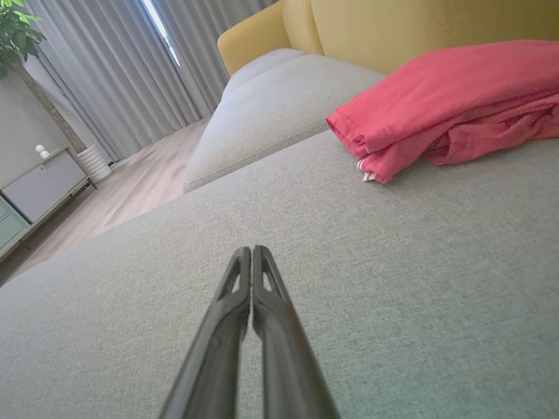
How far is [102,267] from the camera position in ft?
1.120

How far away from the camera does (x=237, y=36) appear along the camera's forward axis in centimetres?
250.2

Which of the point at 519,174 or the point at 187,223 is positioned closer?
the point at 519,174

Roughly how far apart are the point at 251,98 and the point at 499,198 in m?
0.866

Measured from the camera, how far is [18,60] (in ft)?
8.434

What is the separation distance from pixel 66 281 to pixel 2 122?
3207 mm

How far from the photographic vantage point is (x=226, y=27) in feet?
10.498

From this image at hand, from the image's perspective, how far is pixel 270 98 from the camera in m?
0.841

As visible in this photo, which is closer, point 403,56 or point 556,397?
point 556,397

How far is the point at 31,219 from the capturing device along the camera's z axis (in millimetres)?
1987

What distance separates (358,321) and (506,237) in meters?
0.102

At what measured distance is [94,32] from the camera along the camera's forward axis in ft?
10.147

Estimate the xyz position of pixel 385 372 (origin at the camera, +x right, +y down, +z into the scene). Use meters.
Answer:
(0.054, 0.083, 0.144)

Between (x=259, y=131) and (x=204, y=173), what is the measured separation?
6.20 inches

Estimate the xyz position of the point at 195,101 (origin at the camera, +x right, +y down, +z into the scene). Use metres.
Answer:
(-1.035, -1.323, 3.531)

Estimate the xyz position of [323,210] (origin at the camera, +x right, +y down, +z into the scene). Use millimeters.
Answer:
(38, 1, 261)

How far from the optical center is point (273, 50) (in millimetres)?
2466

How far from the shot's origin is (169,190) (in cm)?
178.9

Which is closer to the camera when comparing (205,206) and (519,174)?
(519,174)

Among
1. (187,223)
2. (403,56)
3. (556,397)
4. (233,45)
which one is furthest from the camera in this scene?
(233,45)

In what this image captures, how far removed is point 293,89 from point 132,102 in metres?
3.385

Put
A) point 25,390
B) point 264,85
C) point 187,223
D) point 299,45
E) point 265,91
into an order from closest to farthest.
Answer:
1. point 25,390
2. point 187,223
3. point 265,91
4. point 264,85
5. point 299,45

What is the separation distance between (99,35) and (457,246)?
4.129 metres
